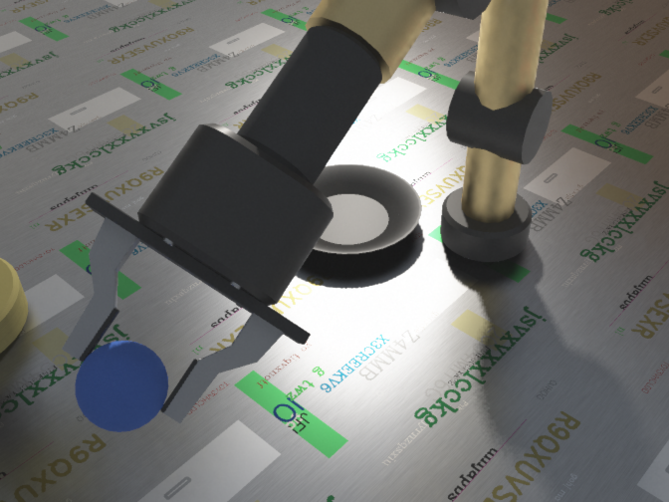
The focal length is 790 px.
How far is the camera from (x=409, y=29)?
1.215 feet

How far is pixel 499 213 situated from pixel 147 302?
1.052ft

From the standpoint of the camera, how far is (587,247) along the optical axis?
73.8 cm

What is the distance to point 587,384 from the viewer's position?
2.010ft

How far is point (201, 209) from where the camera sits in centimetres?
33.7

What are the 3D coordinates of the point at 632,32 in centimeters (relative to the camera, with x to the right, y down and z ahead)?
(40.9, -30.0, 108.2)

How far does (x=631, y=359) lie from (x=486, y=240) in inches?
6.21

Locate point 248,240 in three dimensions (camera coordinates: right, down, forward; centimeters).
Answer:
(-3.7, -0.4, 33.9)

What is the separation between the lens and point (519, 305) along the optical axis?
68.1 cm

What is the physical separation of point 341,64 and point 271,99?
0.117 feet

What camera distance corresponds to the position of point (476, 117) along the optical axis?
2.122ft

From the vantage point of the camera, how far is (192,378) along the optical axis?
35.0 cm

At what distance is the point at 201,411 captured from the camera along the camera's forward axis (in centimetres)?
60.0

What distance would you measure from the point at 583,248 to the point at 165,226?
0.504 meters

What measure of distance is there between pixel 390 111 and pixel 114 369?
0.658 meters

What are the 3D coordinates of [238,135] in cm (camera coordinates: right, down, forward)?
(-4.2, -5.0, 34.6)

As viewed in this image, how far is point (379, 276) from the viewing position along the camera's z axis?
713 millimetres
